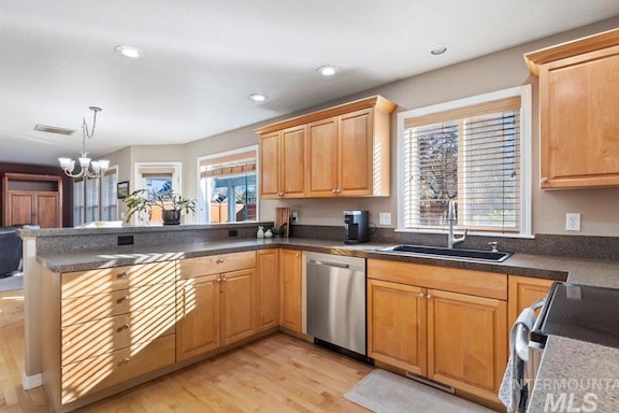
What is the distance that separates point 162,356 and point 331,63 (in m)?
2.64

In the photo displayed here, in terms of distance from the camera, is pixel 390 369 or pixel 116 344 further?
pixel 390 369

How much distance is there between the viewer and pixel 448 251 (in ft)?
8.58

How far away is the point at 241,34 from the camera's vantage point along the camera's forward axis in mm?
2258

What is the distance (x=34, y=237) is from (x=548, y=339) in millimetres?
2830

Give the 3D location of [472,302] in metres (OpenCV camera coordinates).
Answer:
(1.02, 0.61, 2.05)

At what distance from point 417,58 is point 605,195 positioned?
1.60 meters

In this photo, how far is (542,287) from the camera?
1813 millimetres

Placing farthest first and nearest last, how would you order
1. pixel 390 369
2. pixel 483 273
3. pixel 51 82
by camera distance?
pixel 51 82 > pixel 390 369 > pixel 483 273

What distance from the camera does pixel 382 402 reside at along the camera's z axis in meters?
2.07

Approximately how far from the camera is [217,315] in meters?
2.62

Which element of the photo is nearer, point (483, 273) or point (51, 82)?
point (483, 273)

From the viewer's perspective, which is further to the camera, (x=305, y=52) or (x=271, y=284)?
(x=271, y=284)

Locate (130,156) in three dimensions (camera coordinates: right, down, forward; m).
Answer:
(-3.37, -0.94, 5.92)

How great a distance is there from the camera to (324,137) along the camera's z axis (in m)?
3.21

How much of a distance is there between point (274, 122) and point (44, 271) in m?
2.96

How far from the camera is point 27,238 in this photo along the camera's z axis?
6.97ft

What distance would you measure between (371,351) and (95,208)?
7346 millimetres

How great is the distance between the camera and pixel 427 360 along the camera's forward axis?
222cm

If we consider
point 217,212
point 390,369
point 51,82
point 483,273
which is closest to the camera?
point 483,273

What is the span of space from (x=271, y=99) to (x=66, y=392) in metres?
3.05

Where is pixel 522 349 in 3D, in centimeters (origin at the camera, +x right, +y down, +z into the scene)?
(56, 37, 85)

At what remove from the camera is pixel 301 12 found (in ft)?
6.64
